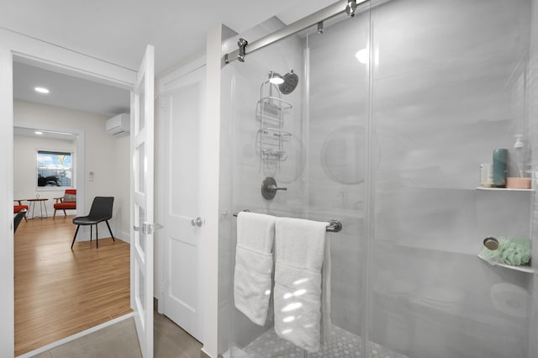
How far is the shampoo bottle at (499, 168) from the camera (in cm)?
102.1
